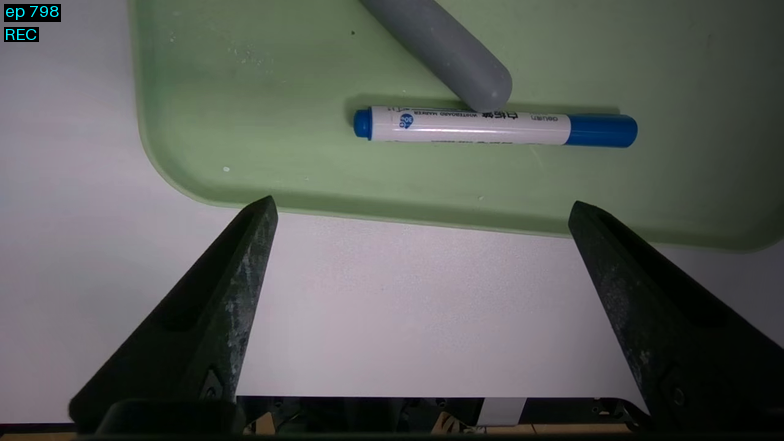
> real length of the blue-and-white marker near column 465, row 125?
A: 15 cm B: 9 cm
A
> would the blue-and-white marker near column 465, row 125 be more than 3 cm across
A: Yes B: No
B
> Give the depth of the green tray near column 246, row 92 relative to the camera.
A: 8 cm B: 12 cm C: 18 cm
C
